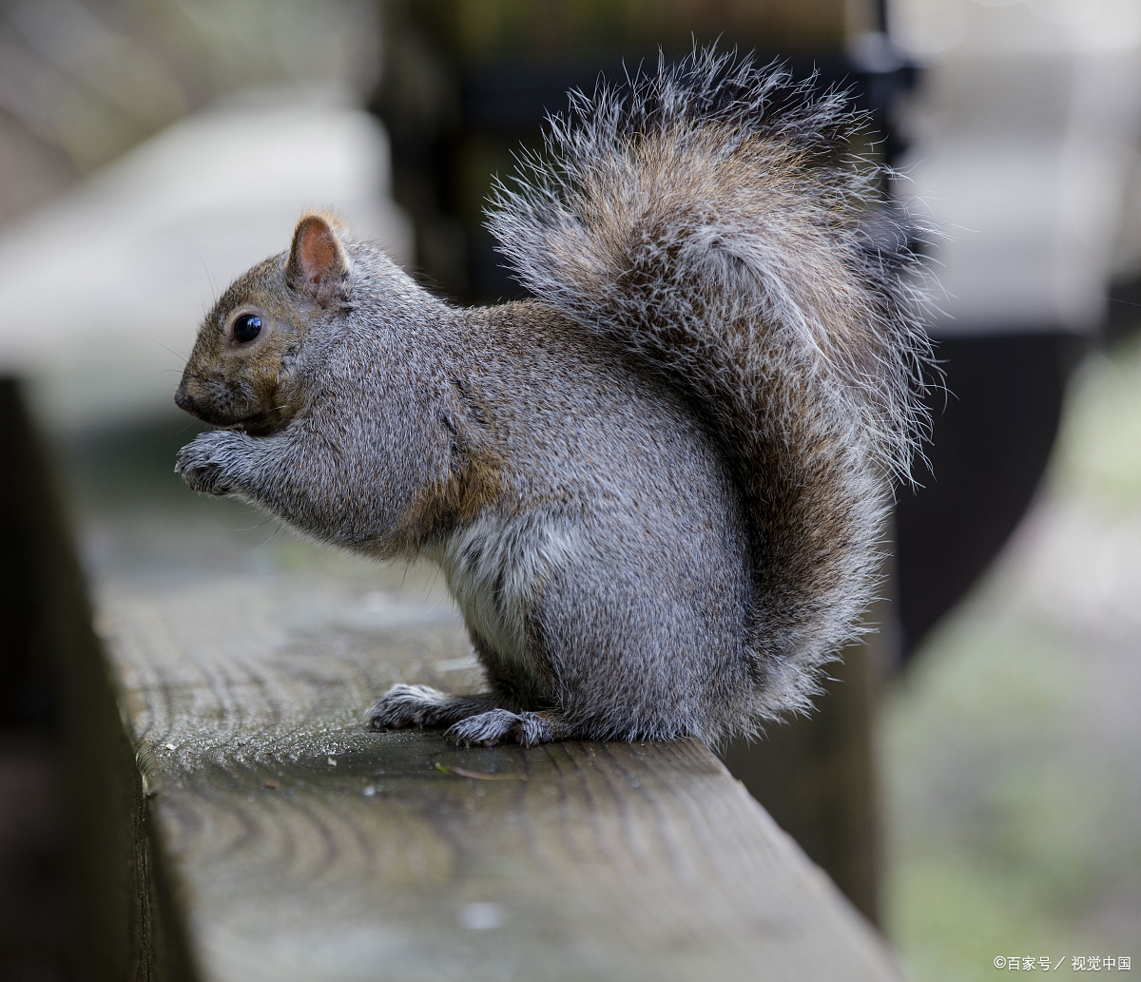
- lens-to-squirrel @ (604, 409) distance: 56.7 centimetres
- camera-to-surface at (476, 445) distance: 56.9 centimetres
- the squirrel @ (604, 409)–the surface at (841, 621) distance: 9.7 centimetres
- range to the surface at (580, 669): 54.8 centimetres
